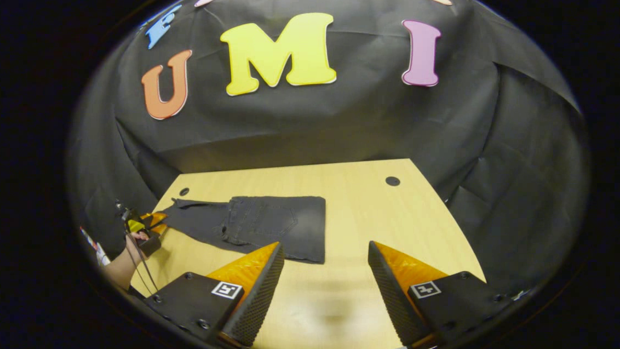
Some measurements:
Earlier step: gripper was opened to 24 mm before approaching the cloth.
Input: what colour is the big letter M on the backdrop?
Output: The letter M is yellow.
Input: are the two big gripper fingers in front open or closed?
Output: open, with a gap between
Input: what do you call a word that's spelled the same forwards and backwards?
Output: It's called a palindrome.
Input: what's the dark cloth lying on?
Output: It's lying on a light wooden table.
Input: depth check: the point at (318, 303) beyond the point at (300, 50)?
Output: no
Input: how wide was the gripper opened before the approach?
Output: 24 mm
